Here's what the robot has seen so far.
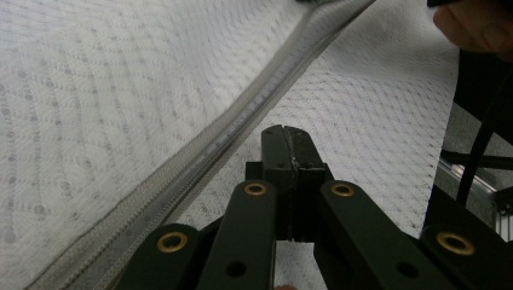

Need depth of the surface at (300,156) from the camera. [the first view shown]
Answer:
8.4 cm.
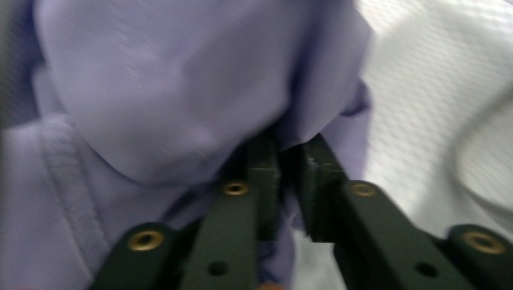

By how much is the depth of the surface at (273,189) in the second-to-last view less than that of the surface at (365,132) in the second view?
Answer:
3.5 cm.
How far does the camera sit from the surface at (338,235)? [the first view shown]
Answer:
6.0 cm.
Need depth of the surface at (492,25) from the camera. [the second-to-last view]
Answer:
15.0 cm.
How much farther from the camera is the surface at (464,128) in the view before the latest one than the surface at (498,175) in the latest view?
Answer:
126.7 cm.
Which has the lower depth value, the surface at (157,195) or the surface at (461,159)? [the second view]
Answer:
The surface at (157,195).
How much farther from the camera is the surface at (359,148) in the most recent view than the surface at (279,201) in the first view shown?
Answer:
2.3 cm.
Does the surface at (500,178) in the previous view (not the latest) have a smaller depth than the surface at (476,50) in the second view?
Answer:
No.
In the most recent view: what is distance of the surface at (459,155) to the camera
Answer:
12.0 cm.
